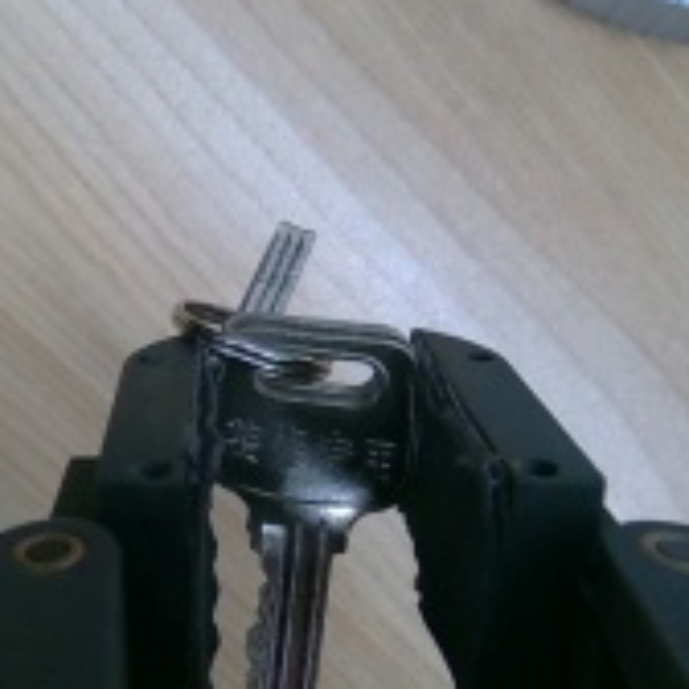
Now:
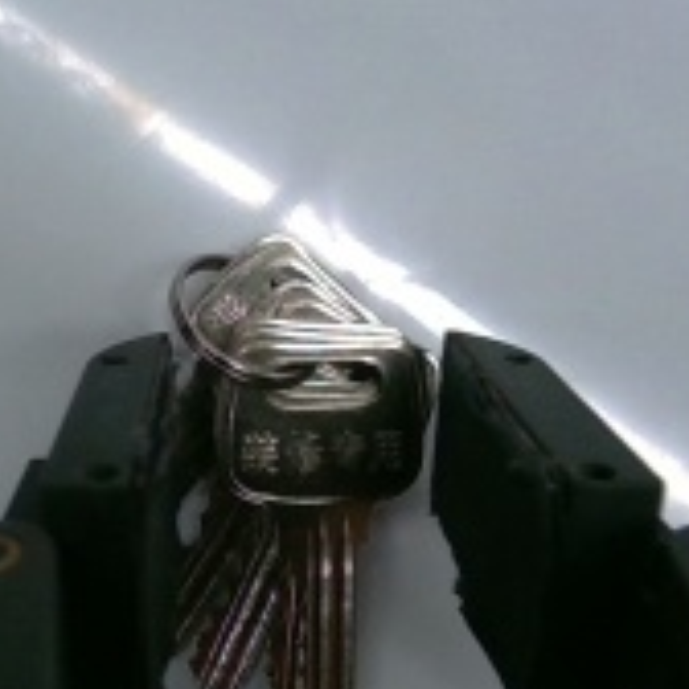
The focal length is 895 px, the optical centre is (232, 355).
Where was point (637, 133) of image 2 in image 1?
out of view
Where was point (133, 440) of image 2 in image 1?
on the gripper
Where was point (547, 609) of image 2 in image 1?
on the gripper
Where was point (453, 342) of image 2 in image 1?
on the gripper
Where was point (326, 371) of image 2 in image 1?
moved
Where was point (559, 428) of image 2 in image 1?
on the gripper
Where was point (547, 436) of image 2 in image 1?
on the gripper
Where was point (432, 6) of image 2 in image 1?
out of view
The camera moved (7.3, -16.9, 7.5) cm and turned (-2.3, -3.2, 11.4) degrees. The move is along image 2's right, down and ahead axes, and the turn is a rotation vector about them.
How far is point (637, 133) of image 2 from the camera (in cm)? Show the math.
Same point in image 1: out of view, so can't triangulate
Depth by eye ≈ 11.6 cm
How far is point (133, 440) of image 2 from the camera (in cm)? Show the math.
Same point in image 1: it moves with the camera, so can't triangulate
Depth by eye ≈ 7.6 cm
